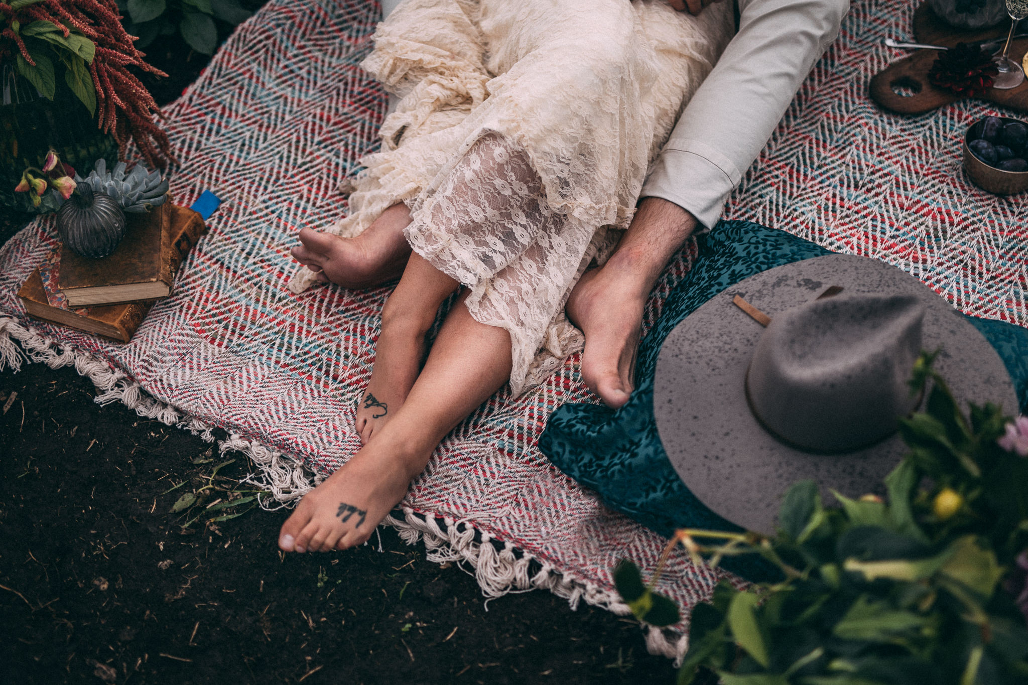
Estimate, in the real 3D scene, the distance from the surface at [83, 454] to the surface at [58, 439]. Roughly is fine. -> about 2 inches
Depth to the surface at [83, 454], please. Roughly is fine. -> about 38 inches
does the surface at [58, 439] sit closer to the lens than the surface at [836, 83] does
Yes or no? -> yes
